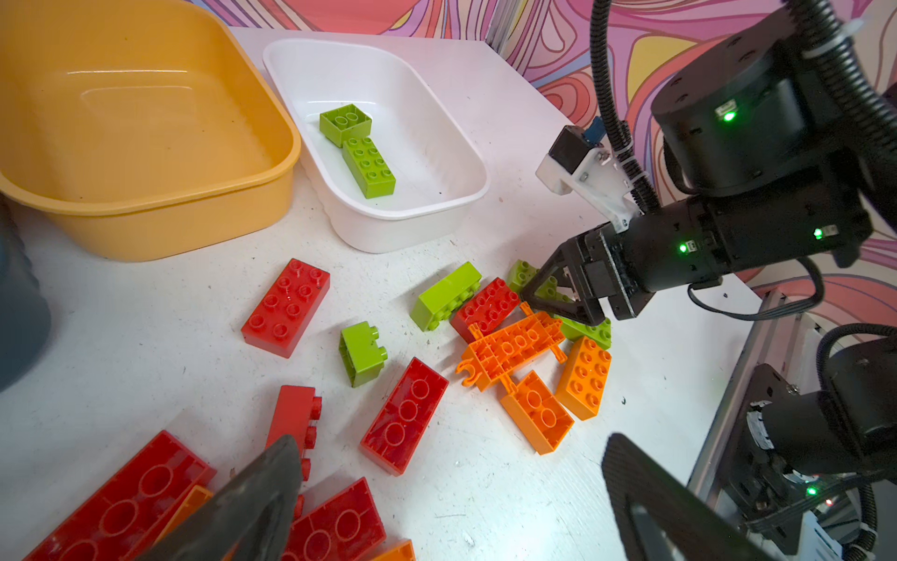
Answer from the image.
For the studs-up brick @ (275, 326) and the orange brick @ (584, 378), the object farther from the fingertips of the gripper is the orange brick.
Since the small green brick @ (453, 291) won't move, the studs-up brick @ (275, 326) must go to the right in the image to meet it.
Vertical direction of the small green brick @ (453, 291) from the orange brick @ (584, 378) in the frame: up
